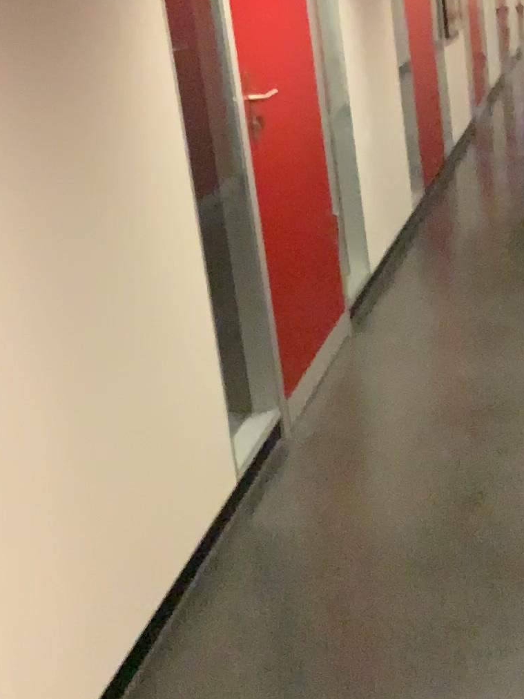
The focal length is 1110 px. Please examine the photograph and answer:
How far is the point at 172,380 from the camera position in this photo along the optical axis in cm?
264

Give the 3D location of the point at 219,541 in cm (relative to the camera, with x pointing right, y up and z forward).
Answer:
(-11, -49, 292)

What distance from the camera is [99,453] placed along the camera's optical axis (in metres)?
2.28

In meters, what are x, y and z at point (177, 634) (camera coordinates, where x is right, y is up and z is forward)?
(-0.19, -0.63, 2.57)

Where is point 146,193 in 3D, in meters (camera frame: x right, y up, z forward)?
(-0.26, 0.35, 2.52)

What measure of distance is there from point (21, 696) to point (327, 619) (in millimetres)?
777

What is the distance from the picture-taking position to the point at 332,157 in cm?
433

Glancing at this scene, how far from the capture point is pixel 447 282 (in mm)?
4773

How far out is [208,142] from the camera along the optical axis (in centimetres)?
311

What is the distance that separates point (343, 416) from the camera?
3617 mm

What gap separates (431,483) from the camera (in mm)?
3068

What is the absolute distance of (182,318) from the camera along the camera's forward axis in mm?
2714

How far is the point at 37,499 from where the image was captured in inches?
80.3
